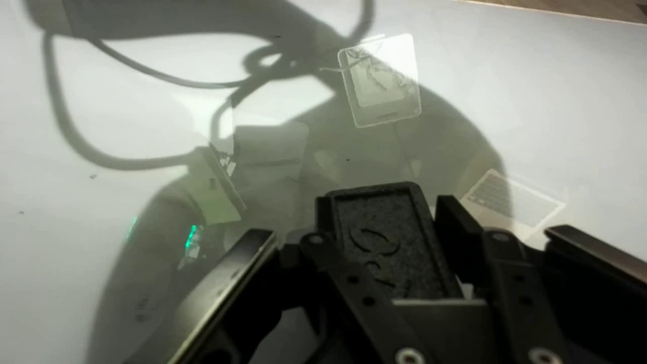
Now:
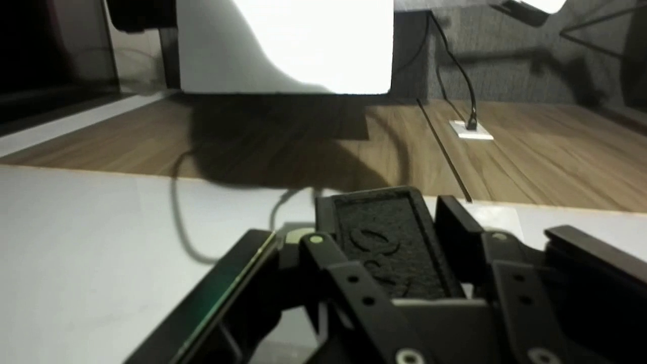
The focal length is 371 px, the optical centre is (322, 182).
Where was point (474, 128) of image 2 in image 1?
out of view
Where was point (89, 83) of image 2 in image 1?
out of view
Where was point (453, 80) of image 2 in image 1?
out of view
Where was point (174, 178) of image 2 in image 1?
out of view
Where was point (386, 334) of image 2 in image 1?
on the gripper
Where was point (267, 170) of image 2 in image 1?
out of view
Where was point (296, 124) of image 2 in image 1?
out of view
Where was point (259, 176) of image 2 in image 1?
out of view
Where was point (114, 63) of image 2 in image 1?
out of view
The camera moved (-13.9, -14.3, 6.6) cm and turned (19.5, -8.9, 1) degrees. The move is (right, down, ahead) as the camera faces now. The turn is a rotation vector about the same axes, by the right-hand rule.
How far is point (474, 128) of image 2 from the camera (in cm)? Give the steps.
Same point in image 1: out of view, so can't triangulate
Estimated depth ≈ 96.8 cm
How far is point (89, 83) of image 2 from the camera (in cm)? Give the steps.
Same point in image 1: out of view, so can't triangulate
Estimated depth ≈ 144.7 cm
